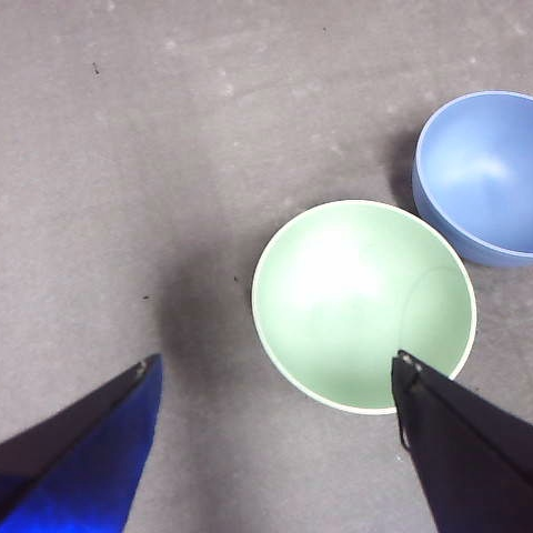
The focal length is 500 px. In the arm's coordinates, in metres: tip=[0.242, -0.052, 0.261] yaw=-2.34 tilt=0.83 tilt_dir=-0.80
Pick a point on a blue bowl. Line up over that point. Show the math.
Blue bowl: at (512, 178)
Spot straight below the gripper: (271, 469)
Error right in the image: about 0.216 m
Error up in the image: about 0.240 m
Image right, in the arm's axes = (cos(yaw), sin(yaw)) = (cos(-2.34), sin(-2.34)) = (-0.696, -0.718)
Image up, in the arm's axes = (-sin(yaw), cos(yaw)) = (0.718, -0.696)
Move = error right * image right + error up * image up = 0.216 * (-0.696, -0.718) + 0.240 * (0.718, -0.696) = (0.022, -0.322) m
Target = tip + move = (0.242, -0.052) + (0.022, -0.322) = (0.264, -0.374) m
Length of the move = sqrt(0.022^2 + (-0.322)^2) = 0.323 m
Lined up before moving (within 0.02 m)? 0.323 >= 0.02, so no
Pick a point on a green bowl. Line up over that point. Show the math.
Green bowl: at (356, 282)
Spot straight below the gripper: (271, 469)
Error right in the image: about 0.070 m
Error up in the image: about 0.140 m
Image right, in the arm's axes = (cos(yaw), sin(yaw)) = (cos(-2.34), sin(-2.34)) = (-0.696, -0.718)
Image up, in the arm's axes = (-sin(yaw), cos(yaw)) = (0.718, -0.696)
Move = error right * image right + error up * image up = 0.070 * (-0.696, -0.718) + 0.140 * (0.718, -0.696) = (0.052, -0.148) m
Target = tip + move = (0.242, -0.052) + (0.052, -0.148) = (0.294, -0.200) m
Length of the move = sqrt(0.052^2 + (-0.148)^2) = 0.157 m
Lined up before moving (within 0.02 m)? 0.157 >= 0.02, so no
